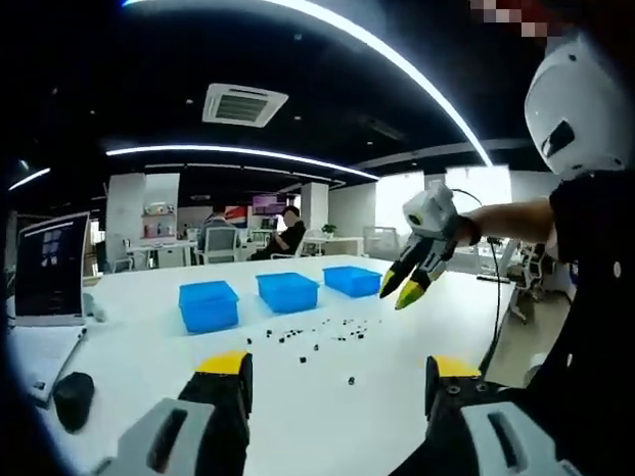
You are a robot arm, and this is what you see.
The scene depth at pixel (241, 326) is 1.2ft.
The 3D distance between pixel (237, 162) and pixel (436, 323) comes to 16.4ft.
From the camera's viewpoint, the closer of pixel (234, 87) and pixel (237, 162) is pixel (234, 87).
The segment joining pixel (234, 87) and pixel (244, 224) has a length of 11.5ft.
Pixel (436, 323) has a depth from the camera of 1.2ft.
Checking pixel (244, 224) against pixel (229, 102), the farther from the camera turns out to be pixel (244, 224).
From where the picture was taken, pixel (422, 173) is about 14.8ft away.
